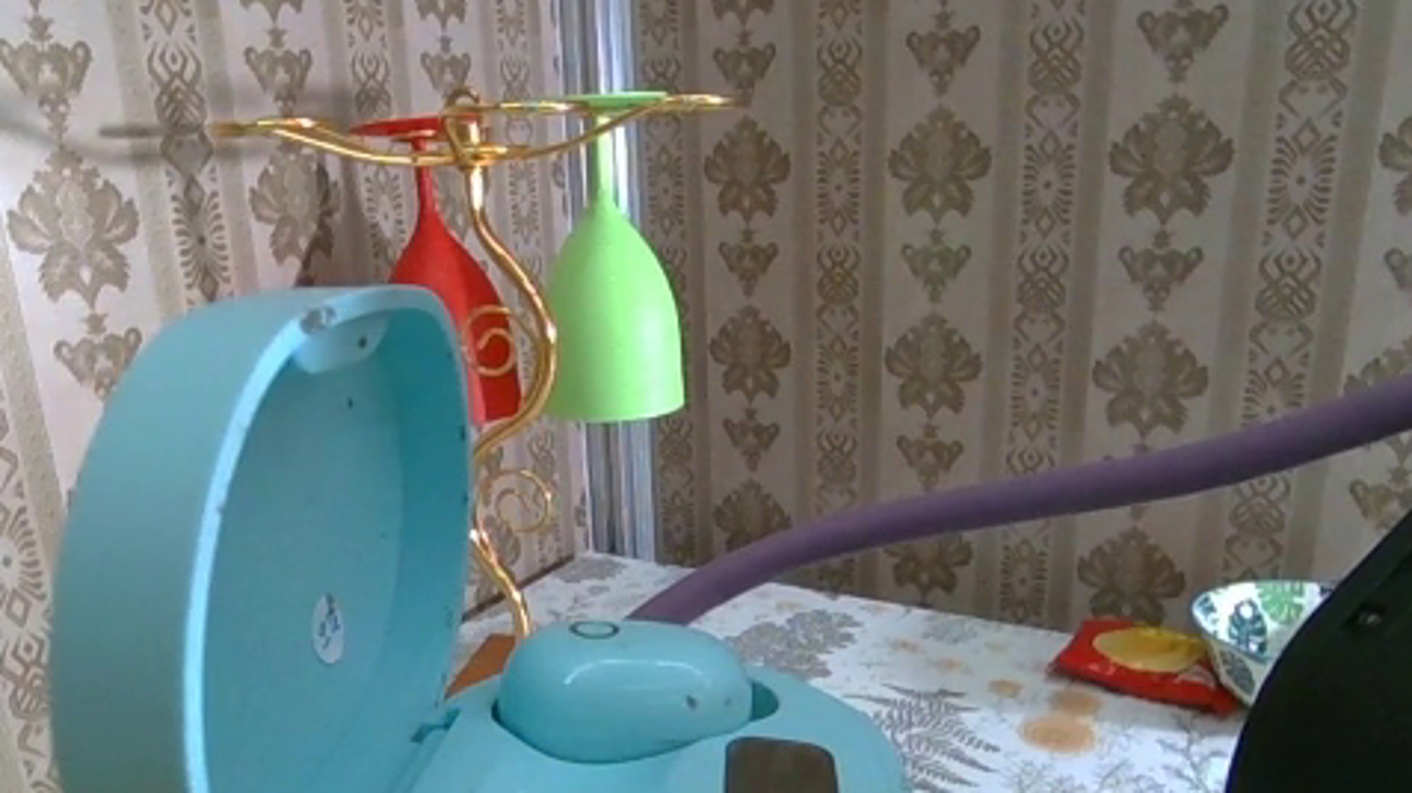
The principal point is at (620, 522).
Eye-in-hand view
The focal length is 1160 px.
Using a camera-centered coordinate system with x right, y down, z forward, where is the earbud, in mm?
(-2, 13, 90)
